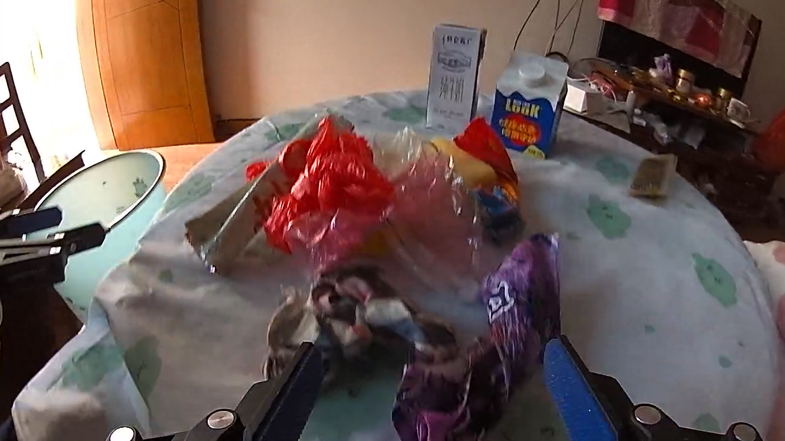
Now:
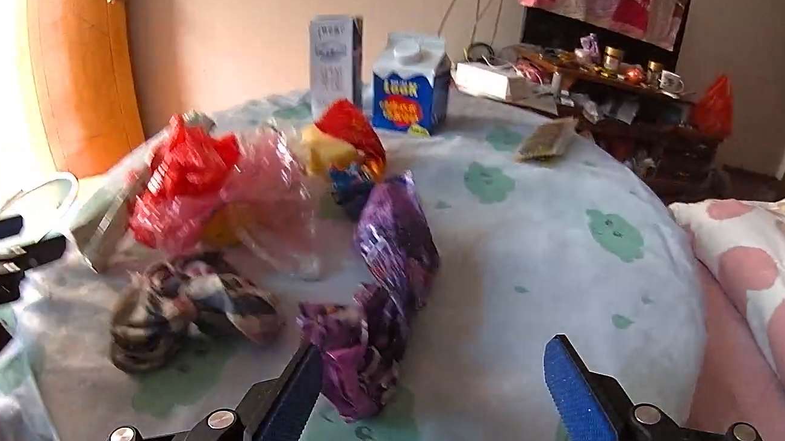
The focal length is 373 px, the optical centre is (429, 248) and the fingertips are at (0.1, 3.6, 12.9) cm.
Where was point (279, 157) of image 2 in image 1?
[447, 180]
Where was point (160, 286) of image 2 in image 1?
[330, 307]
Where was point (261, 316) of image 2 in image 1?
[448, 346]
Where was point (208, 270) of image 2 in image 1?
[368, 289]
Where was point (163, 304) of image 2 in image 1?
[335, 327]
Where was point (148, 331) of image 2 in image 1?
[324, 355]
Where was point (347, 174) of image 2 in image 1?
[494, 199]
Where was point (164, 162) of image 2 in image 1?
[314, 167]
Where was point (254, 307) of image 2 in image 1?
[441, 337]
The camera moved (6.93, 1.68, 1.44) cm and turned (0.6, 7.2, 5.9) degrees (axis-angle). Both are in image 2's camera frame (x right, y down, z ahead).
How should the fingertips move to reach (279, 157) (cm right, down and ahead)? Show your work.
Same point in image 1: (447, 180)
Lens distortion: too large to triangulate
Estimated depth ≈ 20.9 cm
Right of the camera ≈ -9.1 cm
Down from the camera ≈ -5.6 cm
Offset = (right, down, depth) − fingertips = (-9.1, -5.6, 20.9) − (0.1, 3.6, 12.9) = (-9.2, -9.2, 8.0) cm
Is that point where the fingertips would close? no
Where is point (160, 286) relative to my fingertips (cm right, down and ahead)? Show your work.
Same point in image 1: (330, 307)
Lens distortion: too large to triangulate
Estimated depth ≈ 14.9 cm
Right of the camera ≈ -13.4 cm
Down from the camera ≈ 1.9 cm
Offset = (right, down, depth) − fingertips = (-13.4, 1.9, 14.9) − (0.1, 3.6, 12.9) = (-13.5, -1.7, 2.0) cm
Is that point where the fingertips would close? no
